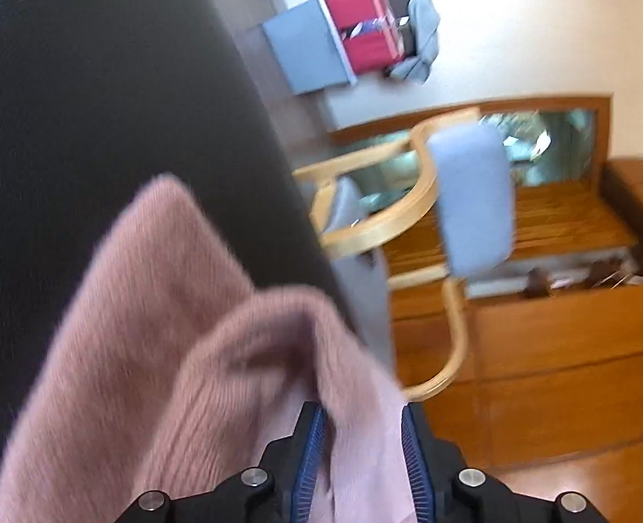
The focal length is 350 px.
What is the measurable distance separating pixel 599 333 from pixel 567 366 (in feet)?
0.81

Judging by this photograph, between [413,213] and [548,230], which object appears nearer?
[413,213]

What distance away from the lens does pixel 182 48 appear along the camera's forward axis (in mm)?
156

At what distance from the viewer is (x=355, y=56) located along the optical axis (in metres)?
1.67

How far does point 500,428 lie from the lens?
108.1cm

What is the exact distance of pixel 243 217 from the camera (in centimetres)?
19.7

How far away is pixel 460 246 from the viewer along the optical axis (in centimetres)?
95.0

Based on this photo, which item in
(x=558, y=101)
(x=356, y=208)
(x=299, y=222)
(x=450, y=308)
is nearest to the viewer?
(x=299, y=222)

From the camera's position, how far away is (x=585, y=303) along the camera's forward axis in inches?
50.42

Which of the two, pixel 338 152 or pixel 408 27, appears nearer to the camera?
pixel 408 27

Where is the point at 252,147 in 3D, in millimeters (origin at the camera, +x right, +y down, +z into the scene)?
(-46, -75, 216)

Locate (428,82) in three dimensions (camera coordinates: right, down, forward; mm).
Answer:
(698, -1293, 2117)

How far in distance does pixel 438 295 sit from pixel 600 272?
1012 millimetres

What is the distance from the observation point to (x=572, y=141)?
7.523 ft

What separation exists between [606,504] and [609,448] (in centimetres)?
22.4

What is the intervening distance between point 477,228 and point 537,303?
82.8 centimetres

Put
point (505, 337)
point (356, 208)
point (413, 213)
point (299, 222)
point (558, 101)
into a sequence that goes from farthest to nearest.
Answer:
point (558, 101) → point (505, 337) → point (356, 208) → point (413, 213) → point (299, 222)

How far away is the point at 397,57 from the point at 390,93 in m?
0.60

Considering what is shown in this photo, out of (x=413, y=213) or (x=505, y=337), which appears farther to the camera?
(x=505, y=337)

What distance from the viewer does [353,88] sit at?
2.22 m

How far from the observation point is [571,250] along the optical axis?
74.56 inches

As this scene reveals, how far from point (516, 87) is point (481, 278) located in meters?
1.47

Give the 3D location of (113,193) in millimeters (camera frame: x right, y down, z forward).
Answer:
(-79, -29, 113)
